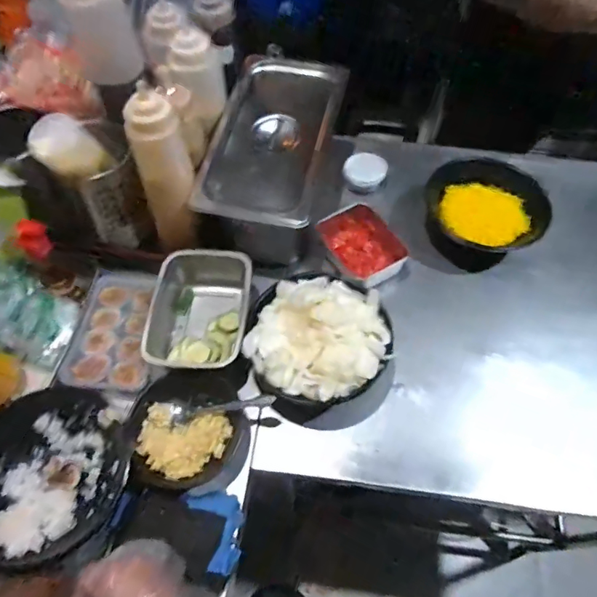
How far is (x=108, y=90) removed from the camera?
2.297 ft

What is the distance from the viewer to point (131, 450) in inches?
23.27

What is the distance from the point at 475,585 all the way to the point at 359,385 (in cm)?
95.5

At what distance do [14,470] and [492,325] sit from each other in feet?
2.272

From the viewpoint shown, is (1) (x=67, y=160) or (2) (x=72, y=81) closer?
(1) (x=67, y=160)

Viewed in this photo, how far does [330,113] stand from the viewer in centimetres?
72.9

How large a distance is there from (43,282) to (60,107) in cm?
28.2

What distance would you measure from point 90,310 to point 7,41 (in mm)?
431

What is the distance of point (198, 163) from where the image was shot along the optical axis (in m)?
0.683

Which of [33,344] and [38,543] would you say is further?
[33,344]

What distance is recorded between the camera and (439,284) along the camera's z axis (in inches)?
29.96

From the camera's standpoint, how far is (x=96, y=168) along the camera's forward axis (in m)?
0.636

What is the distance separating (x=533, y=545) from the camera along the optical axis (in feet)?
3.703

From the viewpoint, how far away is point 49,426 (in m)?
0.607

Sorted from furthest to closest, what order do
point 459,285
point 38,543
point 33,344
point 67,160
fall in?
point 459,285 > point 33,344 > point 67,160 > point 38,543

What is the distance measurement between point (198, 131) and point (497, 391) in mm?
595

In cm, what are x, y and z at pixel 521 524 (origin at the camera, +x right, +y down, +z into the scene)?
(56.0, 56.5, 117.7)

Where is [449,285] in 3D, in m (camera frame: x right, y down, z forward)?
(0.245, -0.022, 0.758)

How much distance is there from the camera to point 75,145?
600mm

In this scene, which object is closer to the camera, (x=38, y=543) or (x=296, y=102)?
(x=38, y=543)

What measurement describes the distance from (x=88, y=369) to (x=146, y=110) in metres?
0.357

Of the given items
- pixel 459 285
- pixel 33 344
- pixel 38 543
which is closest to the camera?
pixel 38 543

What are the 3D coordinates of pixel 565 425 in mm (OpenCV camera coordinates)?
(392, 186, 686)
